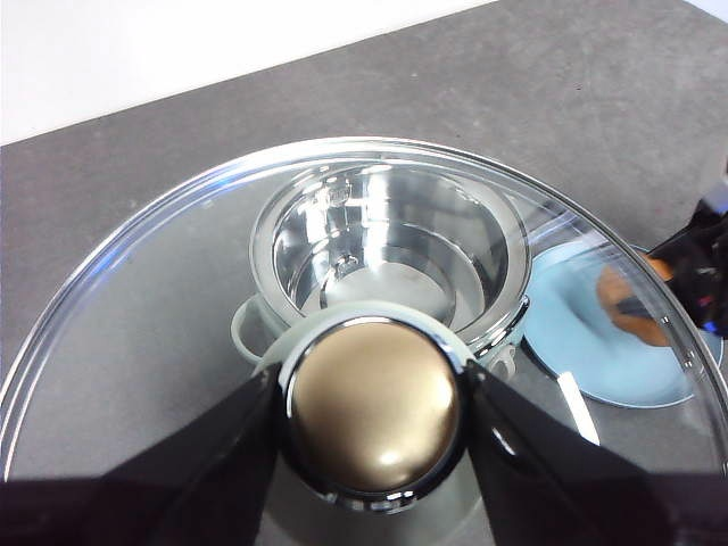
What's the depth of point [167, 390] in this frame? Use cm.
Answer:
49.8 centimetres.
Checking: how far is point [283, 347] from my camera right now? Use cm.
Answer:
12.7 centimetres.
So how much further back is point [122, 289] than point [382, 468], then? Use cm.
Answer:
46.8 centimetres.
